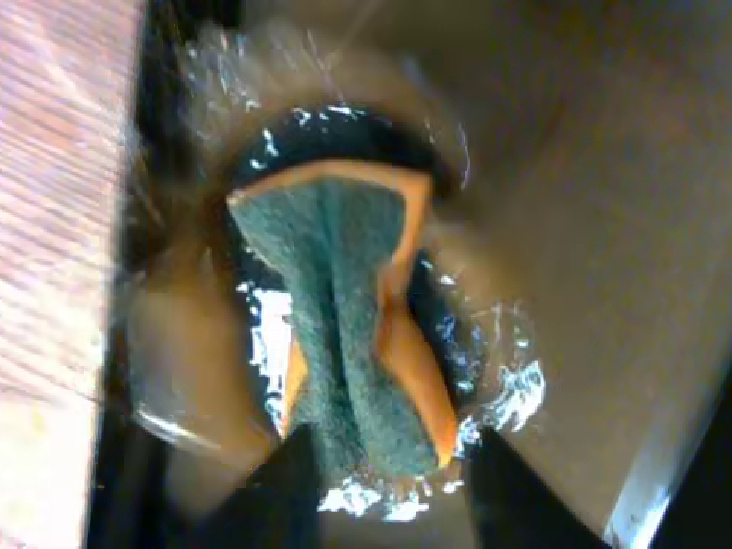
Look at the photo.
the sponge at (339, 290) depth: 4.8 inches
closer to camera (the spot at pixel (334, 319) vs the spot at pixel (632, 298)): the spot at pixel (334, 319)
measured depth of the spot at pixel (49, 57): 5.9 inches
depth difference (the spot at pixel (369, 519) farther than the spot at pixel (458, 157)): 1.4 inches
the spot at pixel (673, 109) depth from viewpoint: 5.4 inches
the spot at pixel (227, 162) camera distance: 5.6 inches
